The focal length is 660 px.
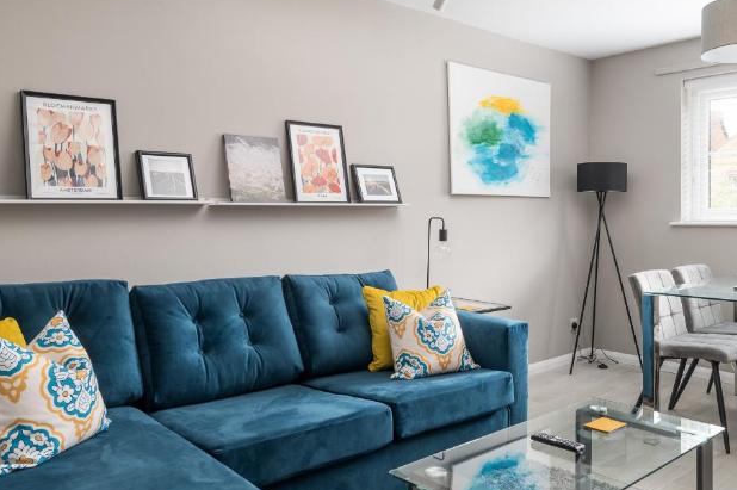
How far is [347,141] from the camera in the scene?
153 inches

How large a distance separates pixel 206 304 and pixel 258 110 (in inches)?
44.2

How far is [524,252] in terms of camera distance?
4.88 m

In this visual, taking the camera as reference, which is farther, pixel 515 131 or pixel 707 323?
pixel 515 131

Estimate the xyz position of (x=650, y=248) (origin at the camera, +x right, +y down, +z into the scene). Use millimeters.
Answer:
(2227, 30, 4998)

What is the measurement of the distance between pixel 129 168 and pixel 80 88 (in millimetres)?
389

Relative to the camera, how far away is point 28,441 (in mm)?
2086

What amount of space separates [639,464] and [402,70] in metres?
2.84

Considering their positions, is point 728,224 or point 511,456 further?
point 728,224

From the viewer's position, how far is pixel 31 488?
1.92m

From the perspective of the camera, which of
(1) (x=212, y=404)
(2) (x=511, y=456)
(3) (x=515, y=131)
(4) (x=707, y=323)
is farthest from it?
(3) (x=515, y=131)

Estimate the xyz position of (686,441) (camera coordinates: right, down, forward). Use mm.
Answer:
(1102, 683, 2197)

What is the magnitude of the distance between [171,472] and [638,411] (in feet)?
5.65

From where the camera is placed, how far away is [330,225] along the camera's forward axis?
384 centimetres

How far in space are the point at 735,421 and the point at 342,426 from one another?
2524 mm

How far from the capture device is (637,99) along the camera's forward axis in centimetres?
505

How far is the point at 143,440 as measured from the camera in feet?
7.42

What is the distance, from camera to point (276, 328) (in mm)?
3089

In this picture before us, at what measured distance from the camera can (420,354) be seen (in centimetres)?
304

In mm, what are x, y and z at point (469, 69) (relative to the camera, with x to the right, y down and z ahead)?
(702, -1209, 4488)

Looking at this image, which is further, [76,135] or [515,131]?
[515,131]

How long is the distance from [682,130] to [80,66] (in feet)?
13.2

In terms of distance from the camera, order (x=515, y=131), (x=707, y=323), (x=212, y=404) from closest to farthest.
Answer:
(x=212, y=404), (x=707, y=323), (x=515, y=131)
